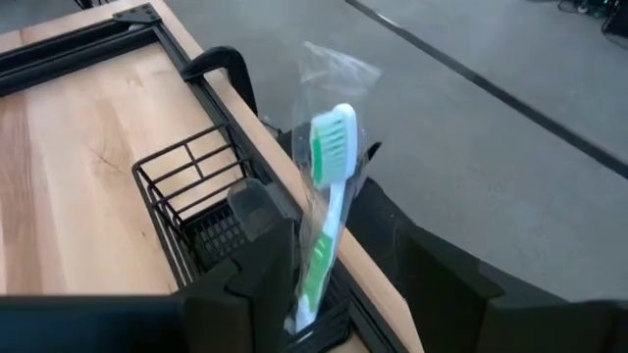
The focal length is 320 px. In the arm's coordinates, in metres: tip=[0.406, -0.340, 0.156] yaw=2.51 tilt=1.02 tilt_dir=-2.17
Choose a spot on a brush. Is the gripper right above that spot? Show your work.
Brush: pixel (334, 207)
Spot straight below the gripper: (339, 328)
Error right in the image: about -0.002 m
Error up in the image: about 0.022 m
Image right, in the arm's axes = (cos(yaw), sin(yaw)) = (cos(2.51), sin(2.51)) = (-0.807, 0.590)
Image up, in the arm's axes = (-sin(yaw), cos(yaw)) = (-0.590, -0.807)
Move = error right * image right + error up * image up = -0.002 * (-0.807, 0.590) + 0.022 * (-0.590, -0.807) = (-0.011, -0.019) m
Goal = tip + move = (0.406, -0.340) + (-0.011, -0.019) = (0.395, -0.359) m
Distance to move = sqrt((-0.011)^2 + (-0.019)^2) = 0.022 m
Lined up (within 0.02 m)? 0.022 >= 0.02, so no
